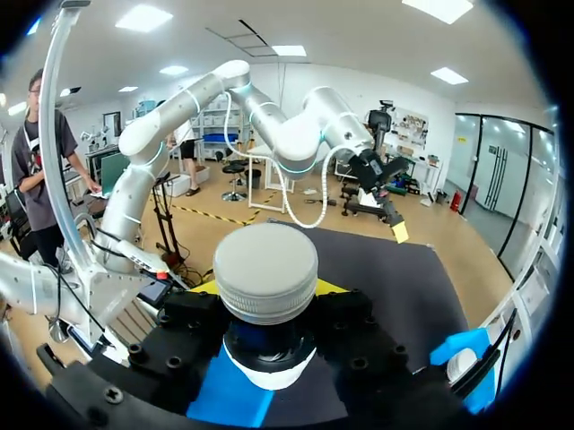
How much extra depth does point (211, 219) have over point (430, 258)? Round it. 153 cm
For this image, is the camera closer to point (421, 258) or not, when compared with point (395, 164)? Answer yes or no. no
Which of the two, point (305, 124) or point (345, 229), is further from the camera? point (345, 229)
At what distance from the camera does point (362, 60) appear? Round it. 267 cm
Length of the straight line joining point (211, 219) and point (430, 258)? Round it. 200 cm
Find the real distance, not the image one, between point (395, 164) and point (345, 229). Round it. 197 cm
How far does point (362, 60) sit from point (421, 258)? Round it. 408 cm
